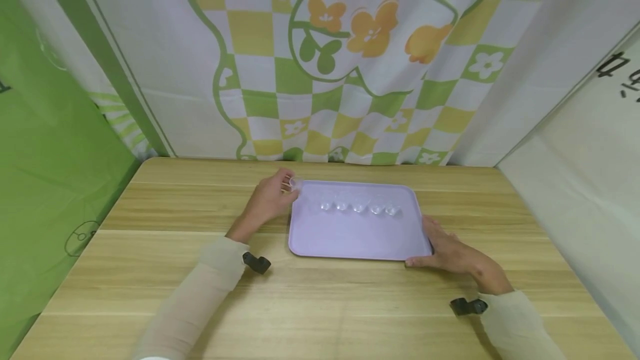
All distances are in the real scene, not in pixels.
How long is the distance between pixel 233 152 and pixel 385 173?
1.369ft

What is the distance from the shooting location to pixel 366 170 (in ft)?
2.204

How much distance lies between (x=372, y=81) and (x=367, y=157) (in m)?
0.236

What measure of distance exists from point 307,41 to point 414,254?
1.629 ft

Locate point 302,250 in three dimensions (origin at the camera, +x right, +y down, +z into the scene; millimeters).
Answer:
(-29, 162, 501)

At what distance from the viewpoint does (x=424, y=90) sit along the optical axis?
1.675ft

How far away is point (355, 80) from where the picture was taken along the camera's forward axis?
480 millimetres

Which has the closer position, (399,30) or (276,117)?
(399,30)

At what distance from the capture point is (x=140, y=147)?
65.8 centimetres

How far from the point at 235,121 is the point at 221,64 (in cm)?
13.3

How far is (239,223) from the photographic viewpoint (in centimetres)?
43.5

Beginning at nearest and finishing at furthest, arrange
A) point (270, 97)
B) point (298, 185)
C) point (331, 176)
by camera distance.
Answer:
point (270, 97), point (298, 185), point (331, 176)

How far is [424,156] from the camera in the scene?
2.213 feet

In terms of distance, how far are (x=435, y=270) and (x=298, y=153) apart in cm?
45.5

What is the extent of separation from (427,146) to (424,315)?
1.421 feet

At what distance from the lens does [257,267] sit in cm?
42.9

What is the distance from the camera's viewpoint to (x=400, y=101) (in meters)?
0.493

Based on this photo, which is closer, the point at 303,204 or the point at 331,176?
the point at 303,204

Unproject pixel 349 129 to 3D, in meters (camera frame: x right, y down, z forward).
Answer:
(0.080, -0.135, 0.580)

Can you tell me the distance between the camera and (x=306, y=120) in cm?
55.5

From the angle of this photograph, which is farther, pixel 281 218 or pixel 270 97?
pixel 281 218

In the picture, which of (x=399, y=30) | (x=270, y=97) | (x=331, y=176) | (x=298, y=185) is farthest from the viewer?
(x=331, y=176)

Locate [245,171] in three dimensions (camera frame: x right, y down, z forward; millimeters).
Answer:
(-192, -25, 654)
